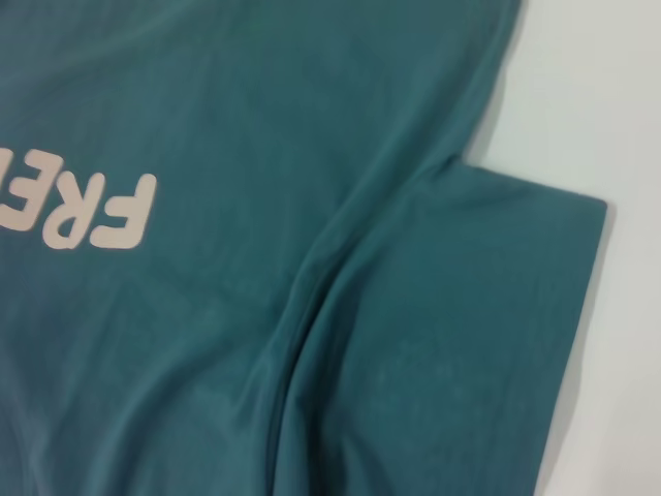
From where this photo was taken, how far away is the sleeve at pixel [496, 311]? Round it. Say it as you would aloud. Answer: eleven inches
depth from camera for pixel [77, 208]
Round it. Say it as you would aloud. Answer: fifteen inches
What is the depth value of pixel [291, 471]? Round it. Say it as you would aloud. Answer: eleven inches
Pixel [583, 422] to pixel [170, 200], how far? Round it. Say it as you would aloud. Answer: ten inches
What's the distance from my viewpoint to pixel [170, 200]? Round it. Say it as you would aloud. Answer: fourteen inches
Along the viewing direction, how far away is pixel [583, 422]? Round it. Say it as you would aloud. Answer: ten inches
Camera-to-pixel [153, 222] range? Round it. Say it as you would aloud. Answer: fourteen inches
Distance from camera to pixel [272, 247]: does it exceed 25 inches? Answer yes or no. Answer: no
